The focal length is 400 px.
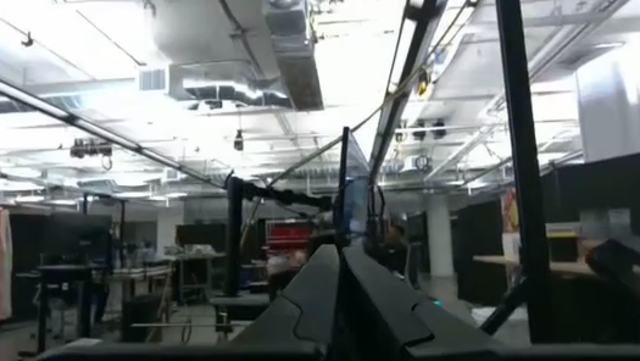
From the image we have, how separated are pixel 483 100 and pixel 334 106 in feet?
5.73

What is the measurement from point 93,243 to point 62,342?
106.5cm

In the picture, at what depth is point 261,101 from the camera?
13.506 ft

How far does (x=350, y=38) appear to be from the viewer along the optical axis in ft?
11.64

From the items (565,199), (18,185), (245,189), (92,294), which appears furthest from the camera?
(18,185)

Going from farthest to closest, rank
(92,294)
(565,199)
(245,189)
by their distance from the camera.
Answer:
(92,294)
(565,199)
(245,189)

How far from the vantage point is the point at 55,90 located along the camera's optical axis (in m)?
3.81

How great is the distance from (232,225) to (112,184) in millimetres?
4625

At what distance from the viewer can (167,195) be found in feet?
17.45

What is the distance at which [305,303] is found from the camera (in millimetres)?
70

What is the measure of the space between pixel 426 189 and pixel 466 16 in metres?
2.31

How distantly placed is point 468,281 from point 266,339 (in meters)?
4.67

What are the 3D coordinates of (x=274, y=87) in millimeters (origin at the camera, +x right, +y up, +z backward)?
(-475, 964, -4114)

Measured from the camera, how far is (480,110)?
4.99m

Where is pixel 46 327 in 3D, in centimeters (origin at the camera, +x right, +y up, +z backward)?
(-295.6, -158.8, -405.3)

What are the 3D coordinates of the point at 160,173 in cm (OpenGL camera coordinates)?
(-217.1, 8.9, -526.1)

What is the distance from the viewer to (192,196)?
5.41 m

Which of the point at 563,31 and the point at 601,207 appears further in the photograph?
the point at 563,31

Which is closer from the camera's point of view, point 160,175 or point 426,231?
point 426,231

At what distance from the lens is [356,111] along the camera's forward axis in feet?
16.23

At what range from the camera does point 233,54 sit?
3.79m

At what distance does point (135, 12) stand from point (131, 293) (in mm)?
3084
